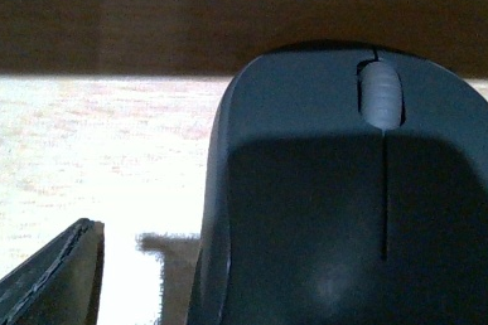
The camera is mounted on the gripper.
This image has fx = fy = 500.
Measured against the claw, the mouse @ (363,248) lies right.
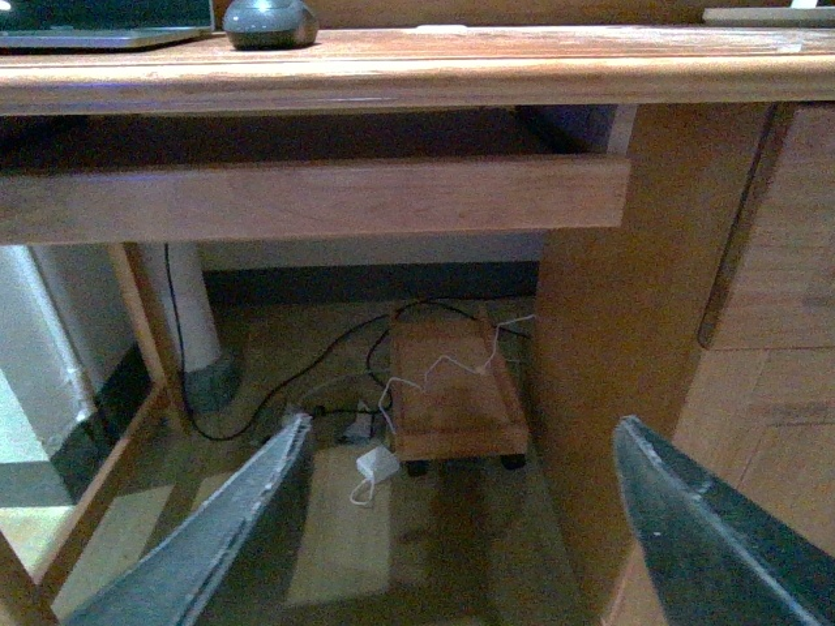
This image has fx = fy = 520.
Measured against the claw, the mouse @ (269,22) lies left.
